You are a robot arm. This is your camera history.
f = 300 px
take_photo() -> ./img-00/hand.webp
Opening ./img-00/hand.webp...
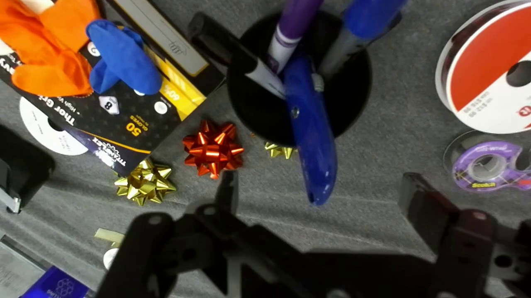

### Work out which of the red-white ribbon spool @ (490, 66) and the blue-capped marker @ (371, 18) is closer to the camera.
The blue-capped marker

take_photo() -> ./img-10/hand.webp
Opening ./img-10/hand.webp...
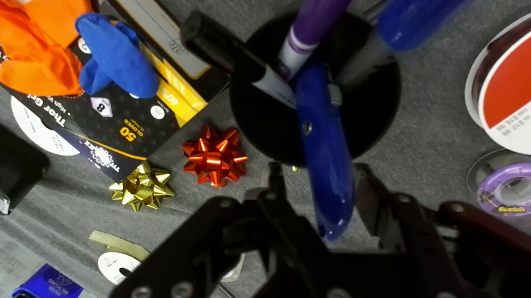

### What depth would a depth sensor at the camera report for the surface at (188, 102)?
Around 8.7 inches

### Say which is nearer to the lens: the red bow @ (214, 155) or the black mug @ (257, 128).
The black mug

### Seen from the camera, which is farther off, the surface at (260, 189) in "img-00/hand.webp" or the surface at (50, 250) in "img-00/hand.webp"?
The surface at (50, 250) in "img-00/hand.webp"

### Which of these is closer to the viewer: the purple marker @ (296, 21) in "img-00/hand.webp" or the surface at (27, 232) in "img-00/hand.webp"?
The purple marker @ (296, 21) in "img-00/hand.webp"

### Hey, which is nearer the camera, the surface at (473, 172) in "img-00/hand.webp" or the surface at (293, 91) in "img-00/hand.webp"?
The surface at (293, 91) in "img-00/hand.webp"

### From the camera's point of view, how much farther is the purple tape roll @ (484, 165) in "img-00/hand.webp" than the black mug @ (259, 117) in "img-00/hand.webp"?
Around 3.0 inches

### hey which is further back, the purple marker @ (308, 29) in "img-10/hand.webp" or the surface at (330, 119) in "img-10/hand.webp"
The surface at (330, 119) in "img-10/hand.webp"

